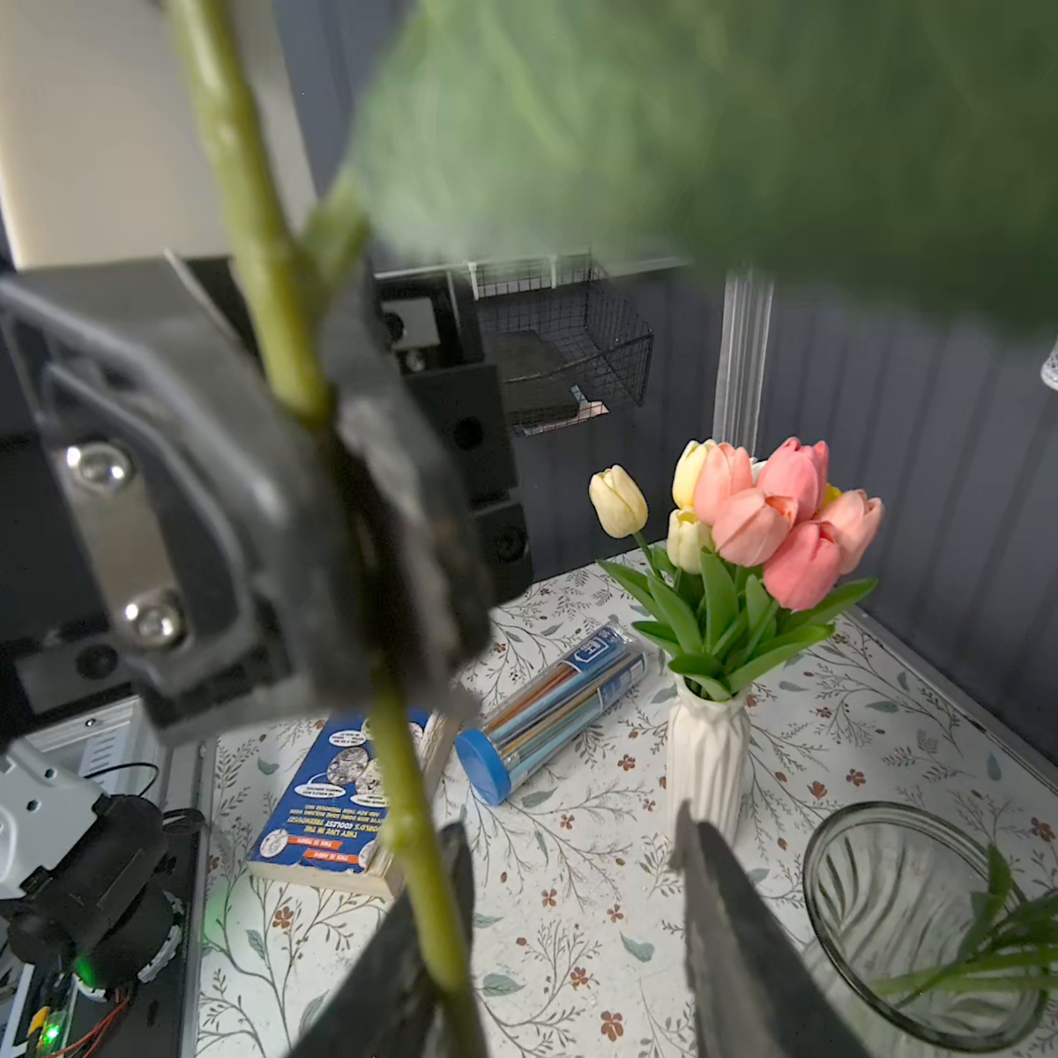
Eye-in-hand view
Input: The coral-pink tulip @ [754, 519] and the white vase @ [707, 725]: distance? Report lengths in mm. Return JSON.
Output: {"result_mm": 179}
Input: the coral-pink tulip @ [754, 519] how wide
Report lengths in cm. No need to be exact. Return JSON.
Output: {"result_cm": 3}
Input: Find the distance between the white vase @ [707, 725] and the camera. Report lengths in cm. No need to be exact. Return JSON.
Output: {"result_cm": 41}
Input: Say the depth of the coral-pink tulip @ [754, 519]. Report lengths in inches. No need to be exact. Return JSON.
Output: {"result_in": 12}
